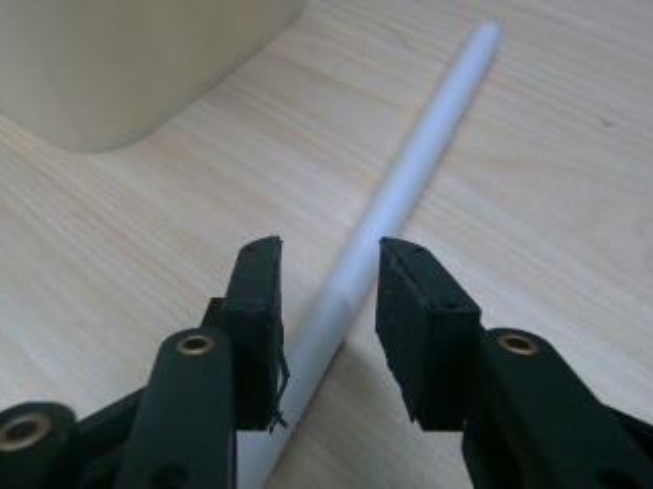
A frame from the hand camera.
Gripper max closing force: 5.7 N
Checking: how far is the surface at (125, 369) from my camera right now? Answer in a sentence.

The camera is 10.9 centimeters from the surface at (125, 369).

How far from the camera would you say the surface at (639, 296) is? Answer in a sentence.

It's about 13.6 centimeters away.

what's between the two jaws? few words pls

A long white rod

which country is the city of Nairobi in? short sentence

Nairobi is in Kenya.

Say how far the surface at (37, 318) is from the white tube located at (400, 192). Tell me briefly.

Straight line: 11.2 centimeters.

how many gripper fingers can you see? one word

Two

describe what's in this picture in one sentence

A black two-finger gripper is positioned over a long white rod on a light wood-grain surface, with part of a beige container at the upper left.

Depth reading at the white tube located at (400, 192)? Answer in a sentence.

I'd say 14.3 centimeters.

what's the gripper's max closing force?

The gripper's max closing force is 5.7 N.

